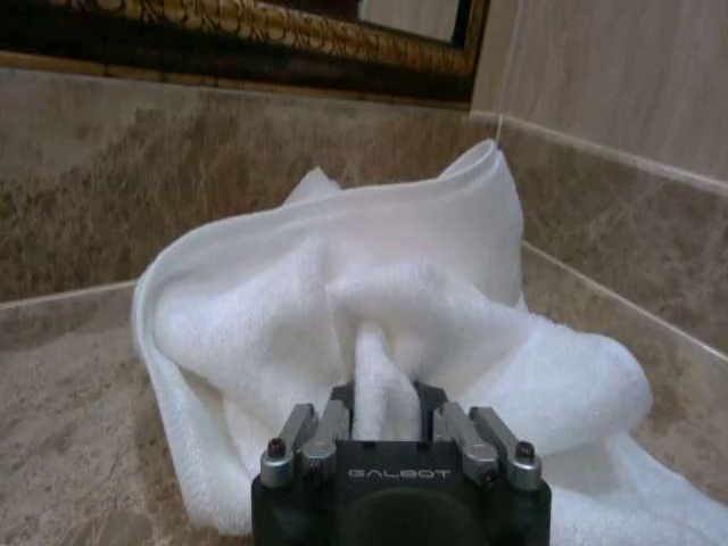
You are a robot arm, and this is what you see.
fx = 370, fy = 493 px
Query: Along the viewing direction, how far away is the surface at (313, 304)? Report lengths in centimeters. Number only.
Result: 18
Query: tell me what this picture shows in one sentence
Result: a black robot gripper is pinching a crumpled white towel on a brown stone-like surface in a tiled corner, with an ornate gold frame behind it.
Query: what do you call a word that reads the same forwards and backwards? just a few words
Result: a palindrome
Query: Which of the surface at (672, 154) and the surface at (230, 295) is at the greater distance from the camera?
Result: surface at (672, 154)
Query: Work out how far the towel at (377, 307) is from the camera's viewpoint. Report lengths in centimeters. Number only.
Result: 19
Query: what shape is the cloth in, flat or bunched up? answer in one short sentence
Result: it's bunched up into a loose, crumpled heap with folds.
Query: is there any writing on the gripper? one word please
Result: yes
